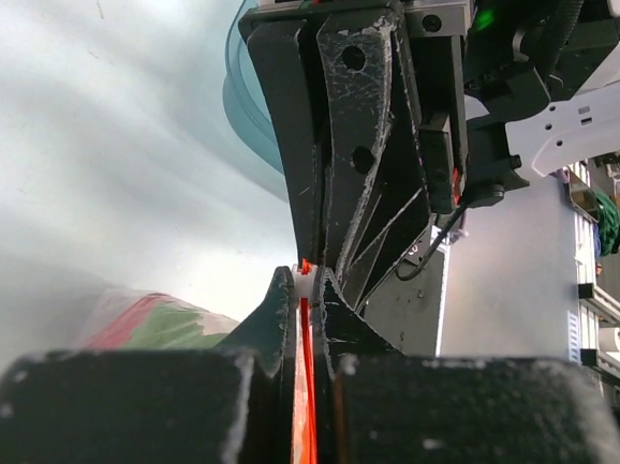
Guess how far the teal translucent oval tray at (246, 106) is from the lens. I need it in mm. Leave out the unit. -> 328
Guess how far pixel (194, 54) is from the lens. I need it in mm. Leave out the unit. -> 396
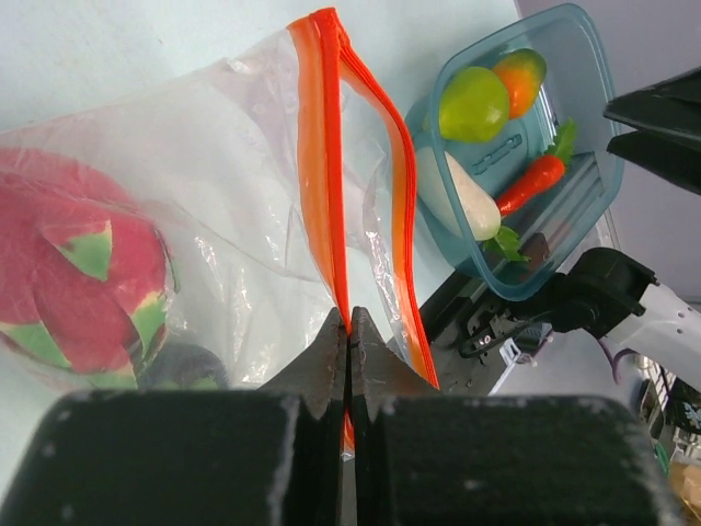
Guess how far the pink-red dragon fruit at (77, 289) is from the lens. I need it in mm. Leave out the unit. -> 250
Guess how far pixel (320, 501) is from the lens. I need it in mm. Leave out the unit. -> 59
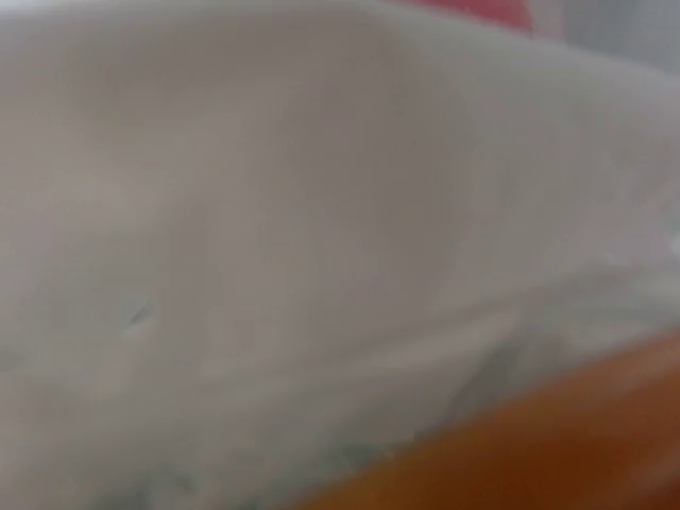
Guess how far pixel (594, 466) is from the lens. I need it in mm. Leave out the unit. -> 39
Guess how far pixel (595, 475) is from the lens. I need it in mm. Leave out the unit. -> 39
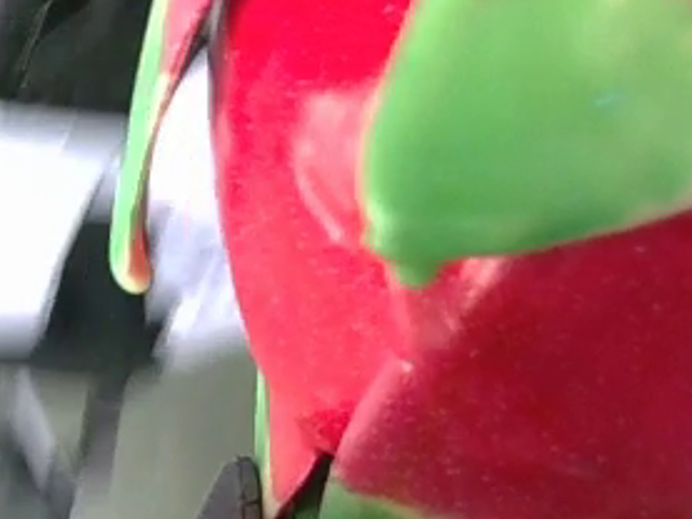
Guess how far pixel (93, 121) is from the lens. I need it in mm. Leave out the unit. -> 294
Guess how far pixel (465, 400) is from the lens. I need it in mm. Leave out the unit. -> 94
